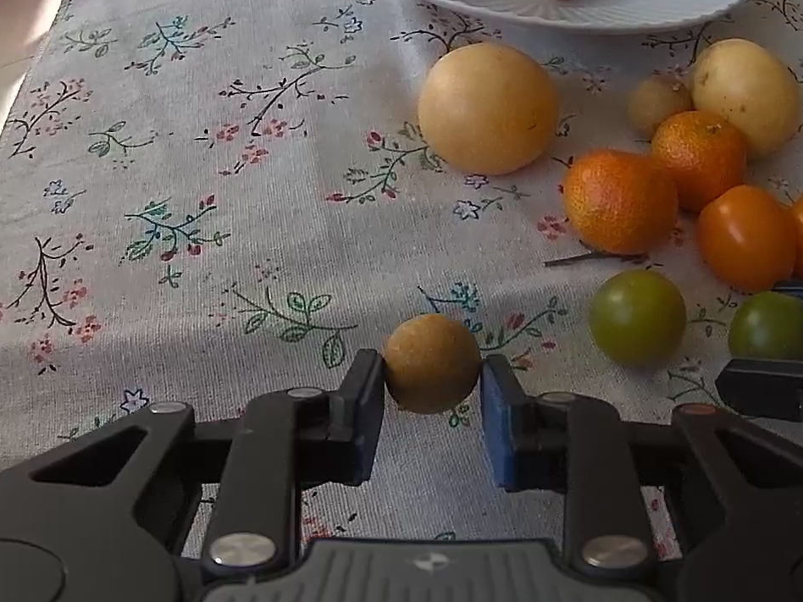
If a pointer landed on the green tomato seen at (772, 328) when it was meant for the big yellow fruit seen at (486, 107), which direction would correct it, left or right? left
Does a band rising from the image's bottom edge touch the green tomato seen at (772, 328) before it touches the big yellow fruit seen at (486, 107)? yes
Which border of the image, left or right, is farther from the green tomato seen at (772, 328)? left
